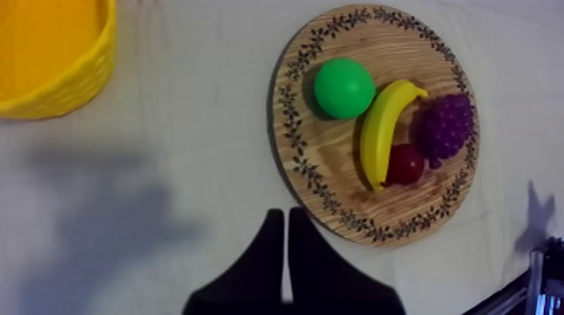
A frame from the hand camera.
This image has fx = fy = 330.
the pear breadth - 6.9 cm.
